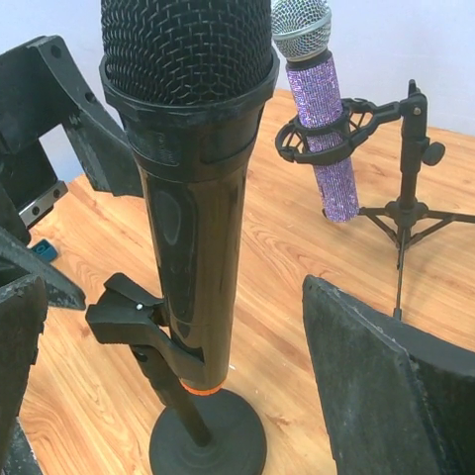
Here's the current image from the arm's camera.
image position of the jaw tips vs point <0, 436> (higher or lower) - Higher.
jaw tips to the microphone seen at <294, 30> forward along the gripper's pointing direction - 26.6 cm.
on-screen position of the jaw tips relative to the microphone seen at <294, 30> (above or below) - Below.
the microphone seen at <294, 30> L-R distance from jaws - 9.2 cm to the right.
